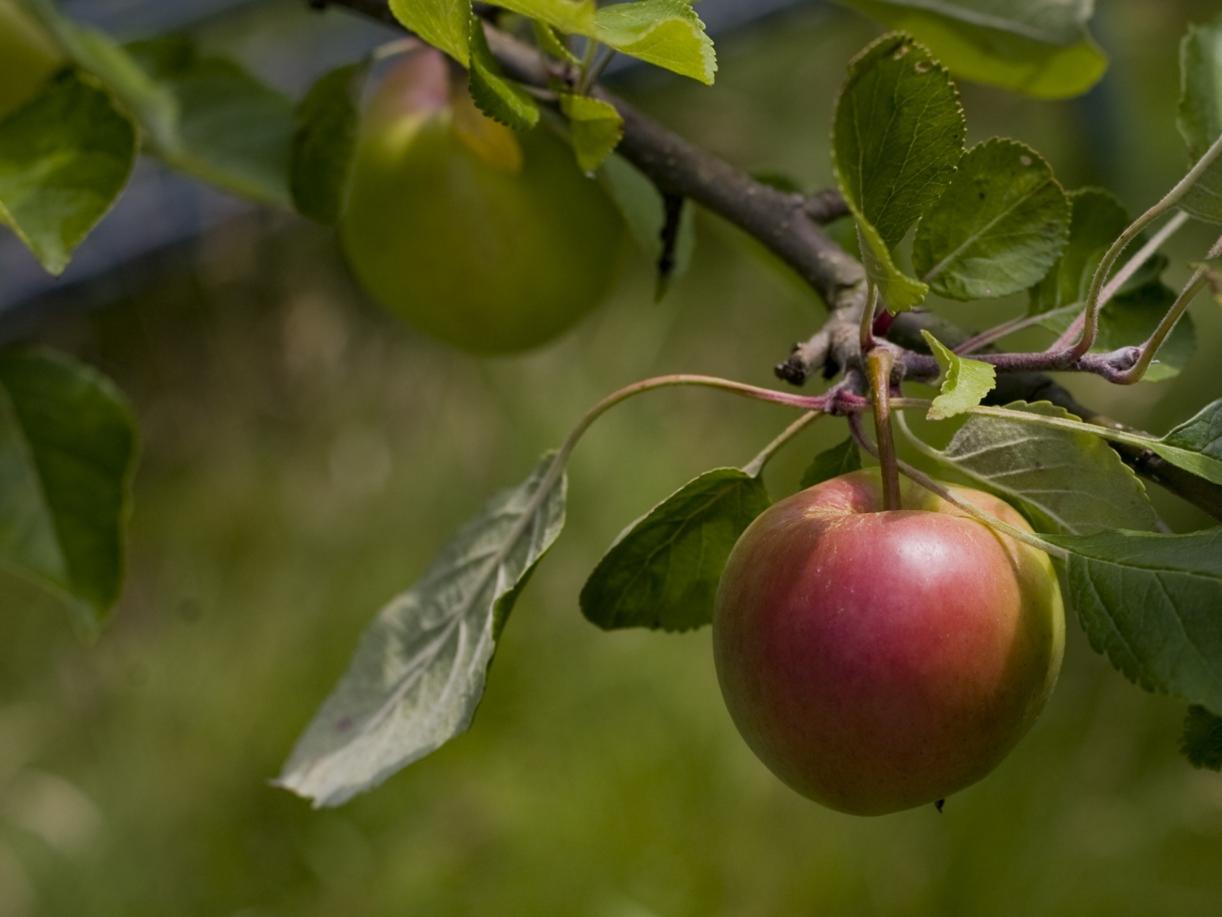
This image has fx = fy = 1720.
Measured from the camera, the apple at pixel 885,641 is twenty-seven centimetres away.
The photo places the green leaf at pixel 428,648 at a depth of thirty-four centimetres.
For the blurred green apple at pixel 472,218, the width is six centimetres.
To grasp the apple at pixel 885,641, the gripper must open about six centimetres.
